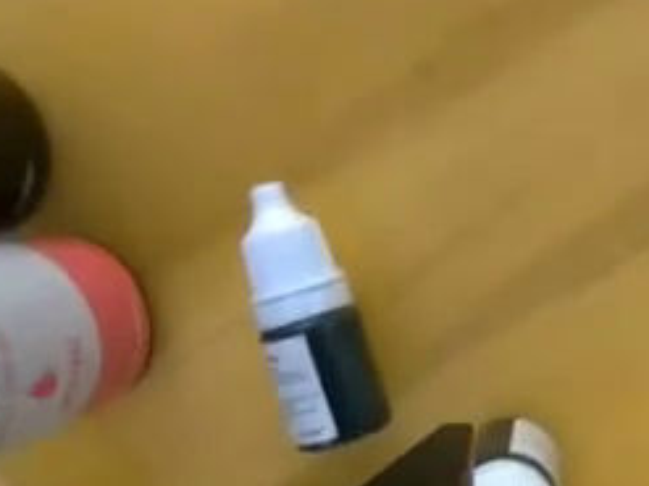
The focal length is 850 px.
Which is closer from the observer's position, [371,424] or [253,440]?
[371,424]

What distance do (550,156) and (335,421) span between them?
66 millimetres

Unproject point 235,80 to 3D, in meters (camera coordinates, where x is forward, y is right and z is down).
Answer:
(0.182, -0.016, -0.032)

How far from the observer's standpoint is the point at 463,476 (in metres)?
0.087

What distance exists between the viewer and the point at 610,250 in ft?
0.538

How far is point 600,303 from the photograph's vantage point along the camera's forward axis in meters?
0.165

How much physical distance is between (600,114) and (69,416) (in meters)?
0.115

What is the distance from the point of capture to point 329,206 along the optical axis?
179 mm

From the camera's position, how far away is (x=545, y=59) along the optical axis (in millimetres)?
166

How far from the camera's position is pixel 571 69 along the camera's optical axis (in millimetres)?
164

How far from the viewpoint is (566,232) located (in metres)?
0.166

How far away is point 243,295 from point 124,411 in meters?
0.037

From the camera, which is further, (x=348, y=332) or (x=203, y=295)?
(x=203, y=295)

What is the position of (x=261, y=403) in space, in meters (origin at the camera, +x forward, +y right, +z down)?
(0.186, -0.013, 0.034)

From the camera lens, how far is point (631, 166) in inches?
6.38

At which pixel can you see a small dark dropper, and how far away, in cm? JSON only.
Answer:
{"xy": [316, 337], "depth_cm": 16.3}

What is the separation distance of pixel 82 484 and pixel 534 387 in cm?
10.1
